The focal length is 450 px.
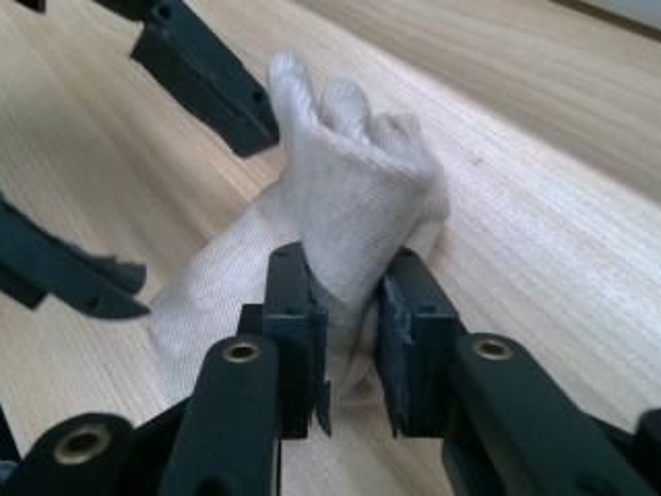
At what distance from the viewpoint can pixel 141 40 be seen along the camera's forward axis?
10.3 centimetres

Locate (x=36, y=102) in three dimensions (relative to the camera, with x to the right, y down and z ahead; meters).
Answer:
(-0.136, -0.067, 0.198)

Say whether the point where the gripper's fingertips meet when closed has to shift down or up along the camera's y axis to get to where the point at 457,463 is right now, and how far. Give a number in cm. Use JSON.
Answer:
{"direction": "down", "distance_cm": 2.6}

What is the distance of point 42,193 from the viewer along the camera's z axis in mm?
172

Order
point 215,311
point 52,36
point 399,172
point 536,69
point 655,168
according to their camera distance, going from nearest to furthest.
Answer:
point 399,172, point 215,311, point 655,168, point 536,69, point 52,36

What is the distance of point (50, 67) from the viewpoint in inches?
8.10

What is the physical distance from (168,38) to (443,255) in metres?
0.087

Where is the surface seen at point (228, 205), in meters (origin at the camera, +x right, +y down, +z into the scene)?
(-0.034, -0.014, 0.148)

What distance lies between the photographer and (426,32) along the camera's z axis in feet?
0.520

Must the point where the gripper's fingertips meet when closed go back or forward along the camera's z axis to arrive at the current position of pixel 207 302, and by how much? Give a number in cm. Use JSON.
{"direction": "back", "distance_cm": 1.8}

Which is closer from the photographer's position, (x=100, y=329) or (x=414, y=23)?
(x=100, y=329)

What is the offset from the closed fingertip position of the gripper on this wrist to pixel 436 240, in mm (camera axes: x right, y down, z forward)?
(27, -8, 14)

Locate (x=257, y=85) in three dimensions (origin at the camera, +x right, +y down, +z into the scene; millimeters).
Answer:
(-18, -39, 108)

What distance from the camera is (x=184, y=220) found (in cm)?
15.0

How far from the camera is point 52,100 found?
0.195 meters

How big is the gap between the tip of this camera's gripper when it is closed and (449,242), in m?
0.034

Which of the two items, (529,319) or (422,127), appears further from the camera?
(422,127)

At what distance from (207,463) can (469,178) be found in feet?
0.361

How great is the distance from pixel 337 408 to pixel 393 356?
0.127 feet

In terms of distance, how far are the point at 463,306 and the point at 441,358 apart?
0.051 m

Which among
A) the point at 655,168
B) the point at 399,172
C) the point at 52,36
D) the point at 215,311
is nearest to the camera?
the point at 399,172

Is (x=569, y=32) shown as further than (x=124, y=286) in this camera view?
Yes

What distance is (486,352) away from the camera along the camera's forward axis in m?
0.067

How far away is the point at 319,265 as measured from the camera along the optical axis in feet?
0.276

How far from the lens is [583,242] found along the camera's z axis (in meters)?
0.118

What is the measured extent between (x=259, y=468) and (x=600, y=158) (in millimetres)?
123

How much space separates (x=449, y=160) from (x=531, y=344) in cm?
5.7
